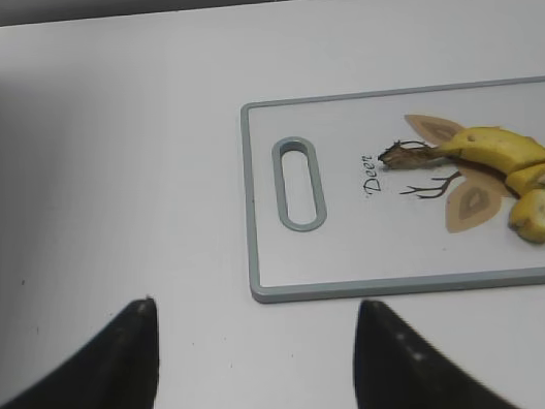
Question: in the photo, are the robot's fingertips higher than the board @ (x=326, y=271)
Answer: no

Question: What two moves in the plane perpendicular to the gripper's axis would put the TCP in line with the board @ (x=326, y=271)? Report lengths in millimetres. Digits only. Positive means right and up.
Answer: [+58, -113]

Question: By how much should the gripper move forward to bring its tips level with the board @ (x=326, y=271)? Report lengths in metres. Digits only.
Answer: 0.247

